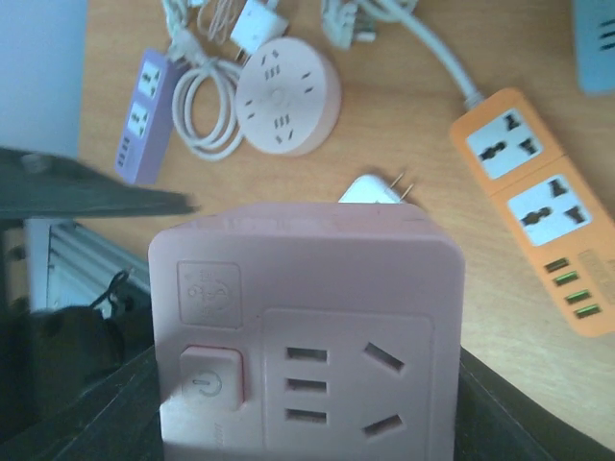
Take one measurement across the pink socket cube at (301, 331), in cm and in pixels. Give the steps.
Physical size: about 5.9 cm
Opposite edges: (154, 331), (460, 331)
Size in the image = 460 - 154 = 306 px
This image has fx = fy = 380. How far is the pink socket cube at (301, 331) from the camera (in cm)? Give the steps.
Depth = focal length * physical size / size in the image = 380 * 5.9 / 306 = 7.3 cm
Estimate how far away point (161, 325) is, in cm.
7.6
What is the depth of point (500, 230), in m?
0.27
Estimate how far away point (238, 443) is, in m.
0.08
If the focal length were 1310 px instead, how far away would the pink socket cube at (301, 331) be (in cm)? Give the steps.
Depth = focal length * physical size / size in the image = 1310 * 5.9 / 306 = 25.3 cm
